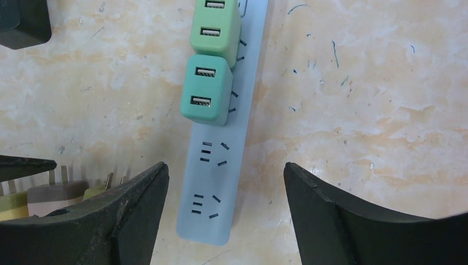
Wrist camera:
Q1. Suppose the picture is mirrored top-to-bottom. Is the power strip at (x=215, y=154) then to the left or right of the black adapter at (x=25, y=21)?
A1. right

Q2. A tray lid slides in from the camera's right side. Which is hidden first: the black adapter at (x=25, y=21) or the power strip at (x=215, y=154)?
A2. the power strip

